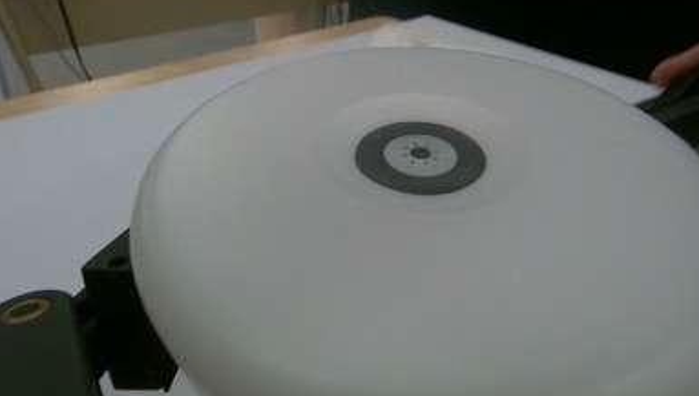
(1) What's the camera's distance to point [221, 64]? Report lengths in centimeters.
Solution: 42.1cm.
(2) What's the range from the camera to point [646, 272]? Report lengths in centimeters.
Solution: 5.0cm.
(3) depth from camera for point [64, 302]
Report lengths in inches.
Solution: 2.8in.
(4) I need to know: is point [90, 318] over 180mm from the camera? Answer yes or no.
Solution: No.
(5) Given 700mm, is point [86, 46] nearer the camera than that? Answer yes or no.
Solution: No.
